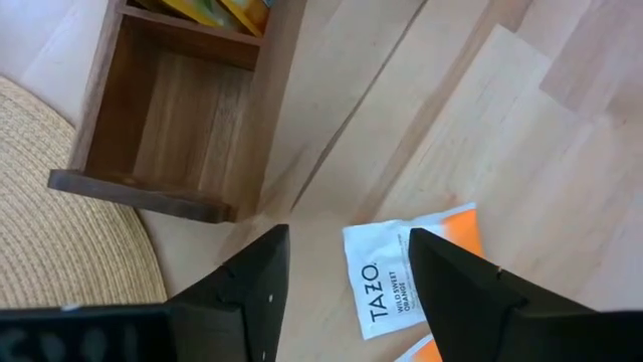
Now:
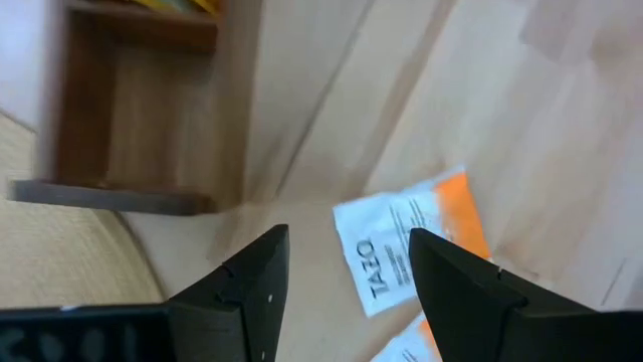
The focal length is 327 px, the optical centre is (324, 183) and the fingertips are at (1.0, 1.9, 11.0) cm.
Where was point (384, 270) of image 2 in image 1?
[386, 296]
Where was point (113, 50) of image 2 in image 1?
[156, 55]
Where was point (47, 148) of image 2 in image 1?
[84, 141]
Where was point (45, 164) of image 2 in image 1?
[80, 156]
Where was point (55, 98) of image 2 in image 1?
[97, 95]
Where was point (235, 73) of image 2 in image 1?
[270, 92]
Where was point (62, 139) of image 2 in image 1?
[99, 135]
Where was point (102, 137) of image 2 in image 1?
[134, 135]
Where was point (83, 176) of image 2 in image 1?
[111, 171]
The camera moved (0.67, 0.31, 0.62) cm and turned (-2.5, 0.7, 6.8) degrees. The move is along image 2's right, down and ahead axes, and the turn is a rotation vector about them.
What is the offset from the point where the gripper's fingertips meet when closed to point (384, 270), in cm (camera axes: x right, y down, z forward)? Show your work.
Same point in image 1: (386, 296)
Lens distortion: small
Corrected for the turn = (386, 296) rotated by (2.5, -0.7, -6.8) degrees = (393, 272)
Disparity in x = 393 - 384 = 9 px, too small to triangulate
Depth by eye ≈ 19.5 cm
Right of the camera = (x - centre x) × depth / focal length = (384 - 324) × 19.5 / 327 = 3.6 cm
Down from the camera = (y - centre y) × depth / focal length = (270 - 183) × 19.5 / 327 = 5.2 cm
From the fingertips = (right, down, depth) - fingertips = (3.6, 5.2, 19.5) - (1.0, 1.9, 11.0) = (2.6, 3.3, 8.5) cm
Between the fingers? no
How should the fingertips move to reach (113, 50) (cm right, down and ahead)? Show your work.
Same point in image 1: (156, 55)
Lens distortion: small
Corrected for the turn = (156, 55) rotated by (2.5, -0.7, -6.8) degrees = (133, 59)
Disparity in x = 133 - 113 = 20 px
Pixels from centre = 133 - 324 = -191 px
Depth = (focal length × move right - pixels from centre × move ahead) / disparity = (327 × 0.67 - (-191) × 0.62) / 20 = (219.09 - (-118.42)) / 20 = 337.51 / 20 = 16.9 cm
Right of the camera ≈ -11.1 cm
Down from the camera ≈ -7.0 cm
From the fingertips = (right, down, depth) - fingertips = (-11.1, -7.0, 16.9) - (1.0, 1.9, 11.0) = (-12.1, -8.9, 5.9) cm
Between the fingers? no
